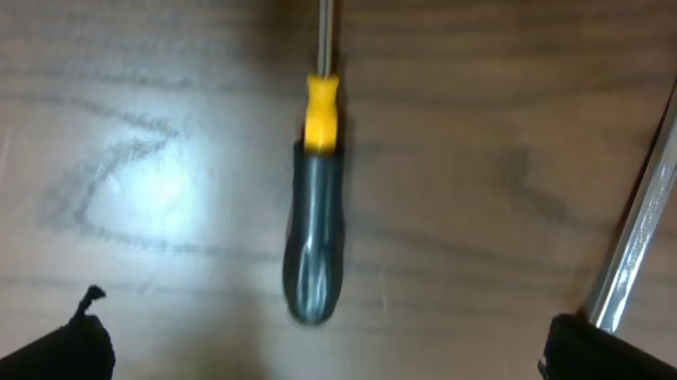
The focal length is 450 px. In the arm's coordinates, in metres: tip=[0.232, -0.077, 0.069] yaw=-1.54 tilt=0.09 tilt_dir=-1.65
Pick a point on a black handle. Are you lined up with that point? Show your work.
Black handle: pixel (314, 252)
Where the gripper would land: (307, 203)
Gap right in the picture ≈ 0.002 m
Gap up in the picture ≈ -0.020 m
Picture right, in the arm's axes = (cos(yaw), sin(yaw)) = (cos(-1.54), sin(-1.54)) = (0.031, -1.000)
Picture up, in the arm's axes = (-sin(yaw), cos(yaw)) = (1.000, 0.031)
Move = gap right · picture right + gap up · picture up = 0.002 · (0.031, -1.000) + (-0.020) · (1.000, 0.031) = (-0.020, -0.003) m
Goal = tip + move = (0.232, -0.077) + (-0.020, -0.003) = (0.212, -0.080) m
Distance to move = √((-0.020)² + (-0.003)²) = 0.02022 m
Lined up (within 0.02 m)? 0.02022 ≥ 0.02, so no
